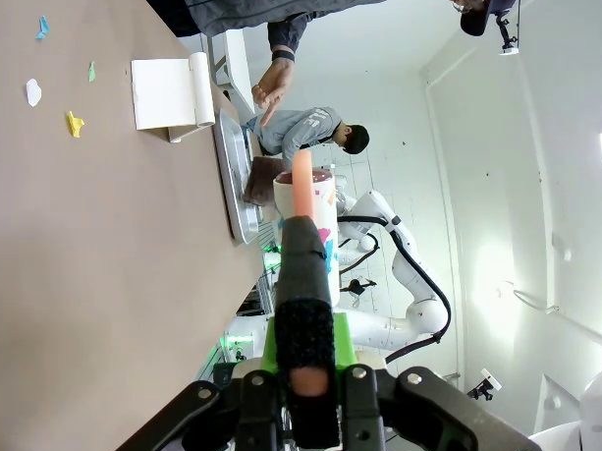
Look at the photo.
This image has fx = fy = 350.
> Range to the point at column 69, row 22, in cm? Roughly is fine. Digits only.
26
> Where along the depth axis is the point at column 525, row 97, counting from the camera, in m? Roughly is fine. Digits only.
2.22
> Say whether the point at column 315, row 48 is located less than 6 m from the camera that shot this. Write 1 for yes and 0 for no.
1
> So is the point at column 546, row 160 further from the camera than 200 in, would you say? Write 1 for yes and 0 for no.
0
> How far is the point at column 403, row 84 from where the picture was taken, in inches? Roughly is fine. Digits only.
160
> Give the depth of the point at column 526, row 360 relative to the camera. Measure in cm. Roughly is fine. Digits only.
252
